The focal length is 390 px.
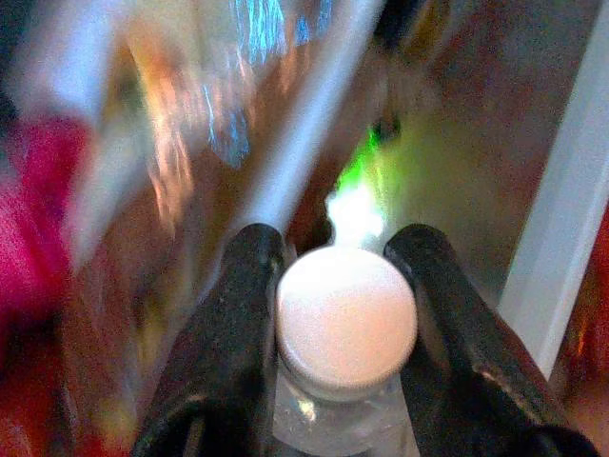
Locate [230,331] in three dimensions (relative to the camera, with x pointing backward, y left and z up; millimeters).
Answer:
(-62, 12, -17)

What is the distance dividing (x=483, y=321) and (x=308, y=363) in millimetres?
31

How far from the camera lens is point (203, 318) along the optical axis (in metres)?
0.07

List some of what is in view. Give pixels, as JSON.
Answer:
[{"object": "small clear bottle", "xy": [344, 376]}]

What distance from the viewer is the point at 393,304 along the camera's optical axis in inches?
2.95

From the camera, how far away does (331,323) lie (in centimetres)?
7.2

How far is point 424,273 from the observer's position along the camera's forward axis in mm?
78

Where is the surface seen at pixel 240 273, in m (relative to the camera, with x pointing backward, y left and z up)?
(-0.076, 0.013, -0.009)

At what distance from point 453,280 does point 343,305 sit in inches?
0.86

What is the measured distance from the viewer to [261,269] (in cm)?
7.8

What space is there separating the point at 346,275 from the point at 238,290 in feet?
0.07

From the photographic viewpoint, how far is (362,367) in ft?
0.23

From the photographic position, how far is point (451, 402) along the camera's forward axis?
0.06 meters

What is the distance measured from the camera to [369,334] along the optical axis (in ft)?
0.23

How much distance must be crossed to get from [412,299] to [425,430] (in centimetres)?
2.5
